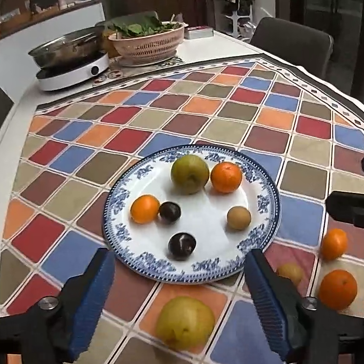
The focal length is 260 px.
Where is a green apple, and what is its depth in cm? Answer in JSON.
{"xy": [189, 174], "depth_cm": 31.0}
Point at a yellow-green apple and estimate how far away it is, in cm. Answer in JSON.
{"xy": [185, 322], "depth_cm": 18.0}
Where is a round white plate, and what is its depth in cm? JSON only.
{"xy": [260, 203], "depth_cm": 29.9}
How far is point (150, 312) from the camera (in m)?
0.230
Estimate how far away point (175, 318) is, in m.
0.183
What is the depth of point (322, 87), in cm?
53.5
